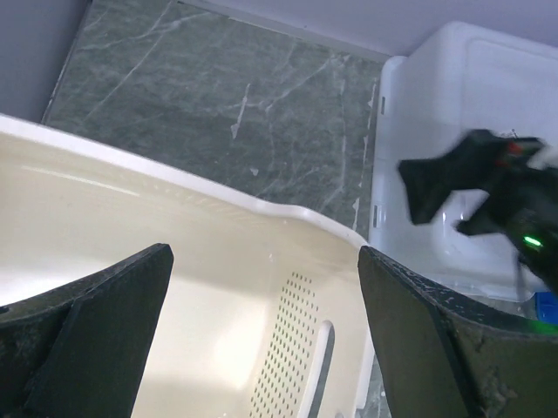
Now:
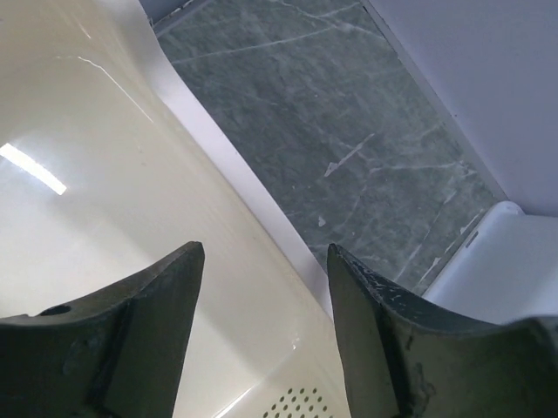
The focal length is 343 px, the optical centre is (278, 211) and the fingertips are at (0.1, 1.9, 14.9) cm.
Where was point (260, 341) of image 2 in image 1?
[244, 272]
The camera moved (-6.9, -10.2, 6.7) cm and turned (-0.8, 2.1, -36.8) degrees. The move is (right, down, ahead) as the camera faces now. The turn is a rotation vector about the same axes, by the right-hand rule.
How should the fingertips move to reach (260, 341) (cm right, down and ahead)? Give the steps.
Same point in image 1: (244, 272)
Lens distortion: small
With the camera's turn undone = (244, 272) rotated by (0.8, -2.1, 36.8) degrees = (204, 231)
Parallax in y = 231 − 341 = -110 px
Pixels from centre = 231 − 211 = 20 px
Depth = (focal length × move down − pixels from centre × move ahead) ÷ parallax = (343 × (-10.2) − 20 × 6.7) ÷ (-110) = (-3498.6 − 134) ÷ (-110) = -3632.6 ÷ (-110) = 33.0 cm
Right of the camera ≈ -1.7 cm
Down from the camera ≈ 12.7 cm
Offset = (right, down, depth) − fingertips = (-1.7, 12.7, 33.0) − (0.1, 1.9, 14.9) = (-1.8, 10.8, 18.1) cm
If I closed now, would that point be between the fingertips? no
